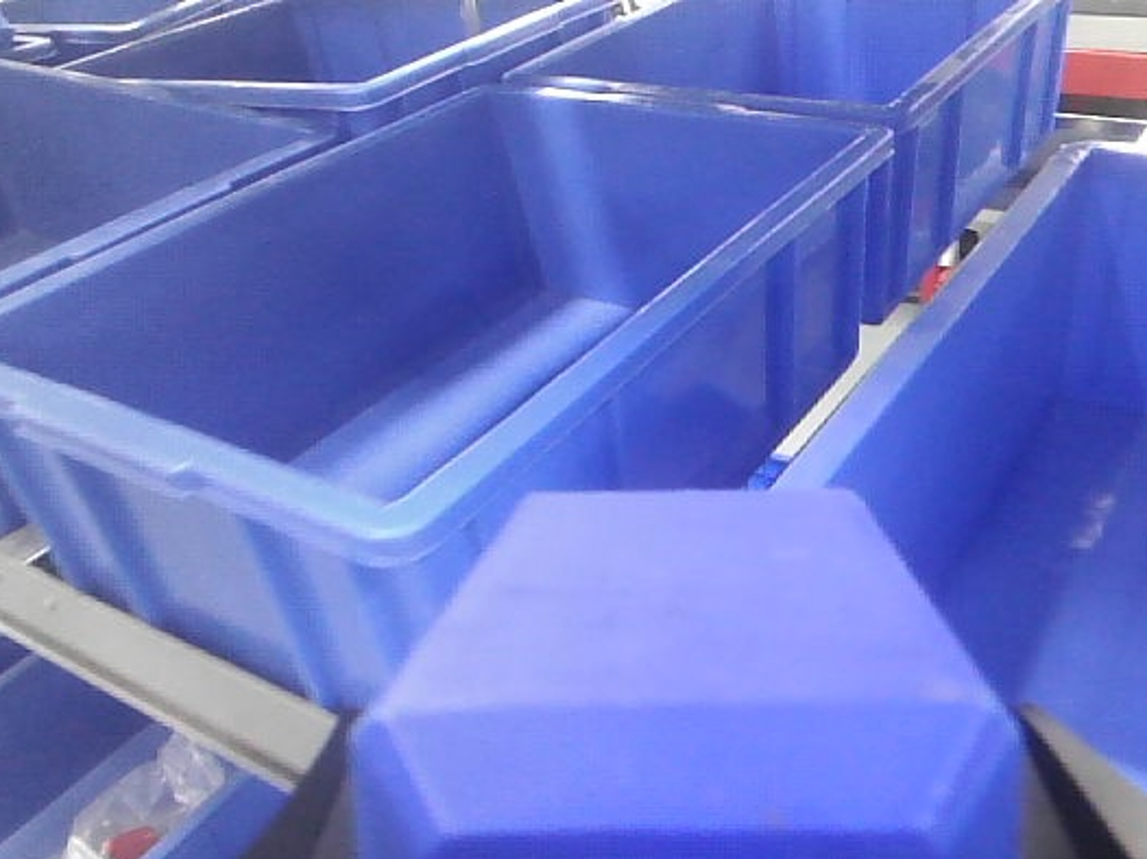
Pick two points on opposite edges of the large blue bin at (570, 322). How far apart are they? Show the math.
Physical span ≈ 52.1 cm
Edges: (56, 558), (865, 188)
Span in the image = sqrt((865 - 56)^2 + (558 - 188)^2) = 890 px
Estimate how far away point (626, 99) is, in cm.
79.6
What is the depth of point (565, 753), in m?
0.070
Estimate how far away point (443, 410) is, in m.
0.780
